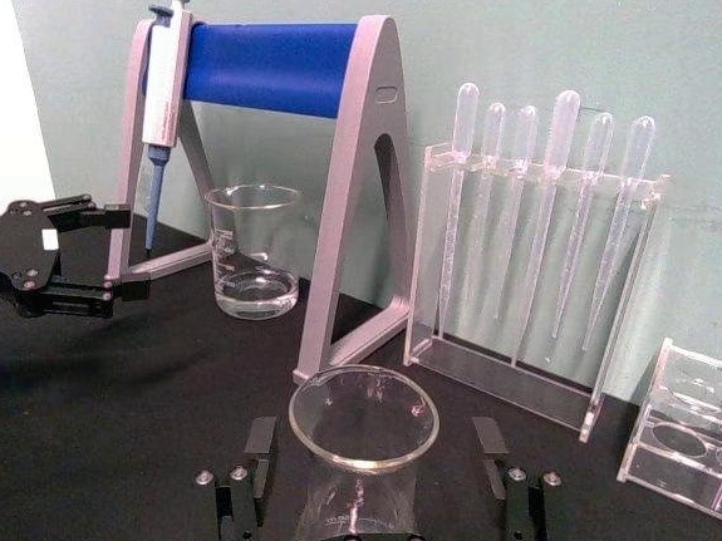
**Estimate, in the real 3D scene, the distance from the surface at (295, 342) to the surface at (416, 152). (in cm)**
Roughly 20.5 cm.

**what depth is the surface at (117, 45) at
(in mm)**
Roughly 682 mm.

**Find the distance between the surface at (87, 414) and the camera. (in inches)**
Roughly 13.8 in.

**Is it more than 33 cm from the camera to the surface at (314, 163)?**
Yes.

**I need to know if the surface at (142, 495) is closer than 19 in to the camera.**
Yes.

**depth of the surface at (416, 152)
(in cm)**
Roughly 45.1 cm.

